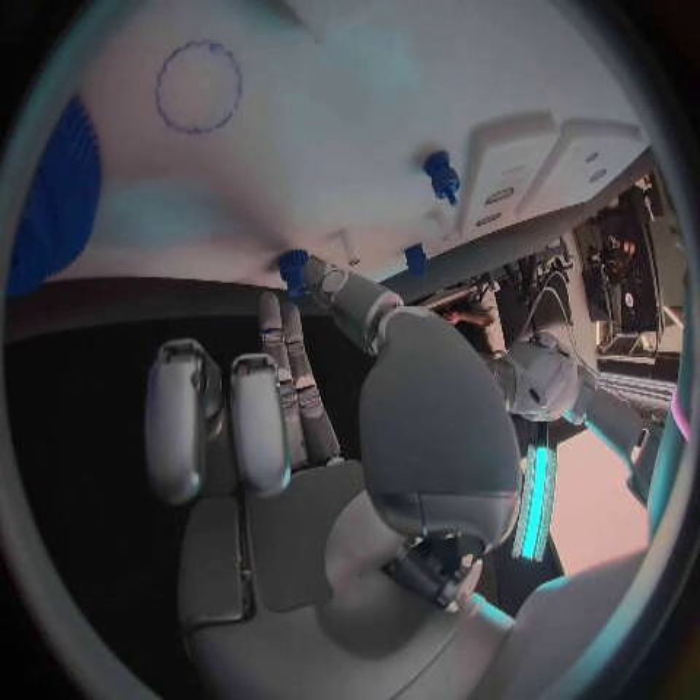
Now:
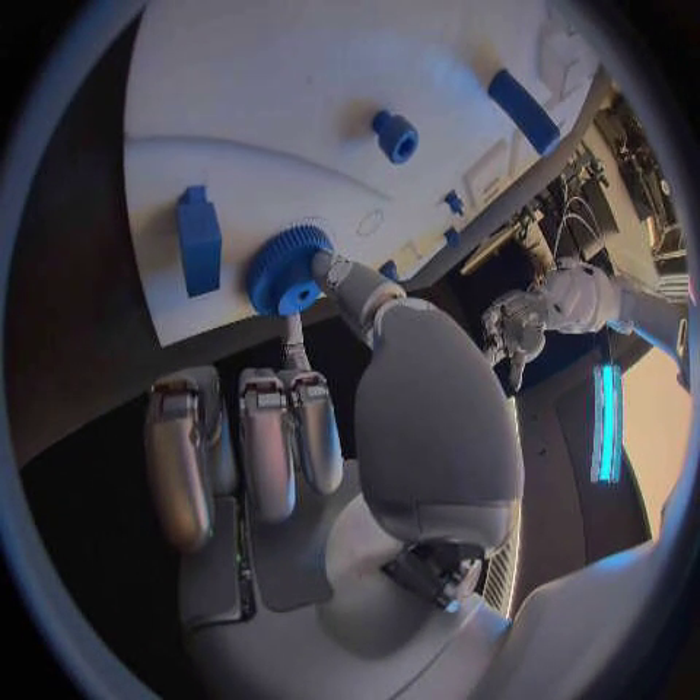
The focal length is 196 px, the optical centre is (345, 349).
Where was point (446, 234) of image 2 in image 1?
[407, 253]
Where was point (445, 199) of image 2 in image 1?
[427, 162]
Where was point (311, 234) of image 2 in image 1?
moved
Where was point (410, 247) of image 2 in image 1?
[344, 241]
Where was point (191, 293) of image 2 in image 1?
moved
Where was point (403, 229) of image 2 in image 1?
[325, 182]
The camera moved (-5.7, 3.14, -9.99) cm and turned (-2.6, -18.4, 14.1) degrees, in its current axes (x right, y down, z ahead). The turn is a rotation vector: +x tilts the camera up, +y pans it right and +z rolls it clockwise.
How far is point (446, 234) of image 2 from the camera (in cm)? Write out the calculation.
In image 1: (407, 253)
Lens distortion: too large to triangulate
Depth ≈ 24.8 cm
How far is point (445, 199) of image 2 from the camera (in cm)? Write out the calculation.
In image 1: (427, 162)
Lens distortion: too large to triangulate
Depth ≈ 15.8 cm
